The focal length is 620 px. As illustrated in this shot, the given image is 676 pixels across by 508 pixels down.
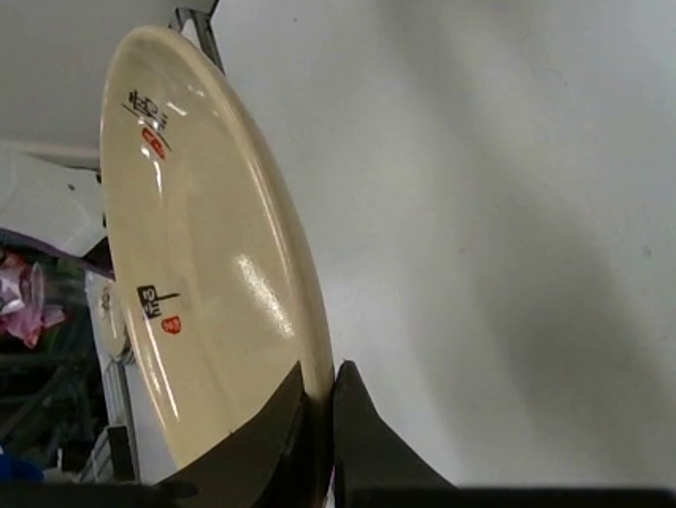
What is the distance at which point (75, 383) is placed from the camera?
11.487 ft

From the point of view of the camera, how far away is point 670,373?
278 mm

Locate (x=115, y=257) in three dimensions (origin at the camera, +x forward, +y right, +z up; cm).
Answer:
(23.5, -8.3, -0.2)

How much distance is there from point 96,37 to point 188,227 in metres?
0.70

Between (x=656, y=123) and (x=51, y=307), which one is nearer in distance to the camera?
(x=656, y=123)

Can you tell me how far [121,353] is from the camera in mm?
929

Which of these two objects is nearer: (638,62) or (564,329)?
(638,62)

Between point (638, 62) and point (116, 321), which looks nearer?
point (638, 62)

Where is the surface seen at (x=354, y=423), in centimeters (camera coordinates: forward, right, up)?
(10.0, 0.3, -2.8)

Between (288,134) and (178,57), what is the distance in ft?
1.44

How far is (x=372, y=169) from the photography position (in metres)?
0.48

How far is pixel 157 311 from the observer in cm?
23.1

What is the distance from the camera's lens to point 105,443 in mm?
968

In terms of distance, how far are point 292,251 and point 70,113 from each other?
87.5 cm

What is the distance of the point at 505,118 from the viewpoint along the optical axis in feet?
1.21

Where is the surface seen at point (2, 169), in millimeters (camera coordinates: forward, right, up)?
(497, -262, 66)

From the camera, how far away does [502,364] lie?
361 millimetres

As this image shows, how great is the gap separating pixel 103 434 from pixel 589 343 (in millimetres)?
867

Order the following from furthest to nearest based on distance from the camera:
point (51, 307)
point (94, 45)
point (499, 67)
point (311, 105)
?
1. point (51, 307)
2. point (94, 45)
3. point (311, 105)
4. point (499, 67)

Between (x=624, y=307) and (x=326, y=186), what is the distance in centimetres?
28.6

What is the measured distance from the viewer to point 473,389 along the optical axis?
37.8 cm

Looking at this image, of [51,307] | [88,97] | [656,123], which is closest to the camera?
[656,123]

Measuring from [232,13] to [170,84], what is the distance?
1.865ft
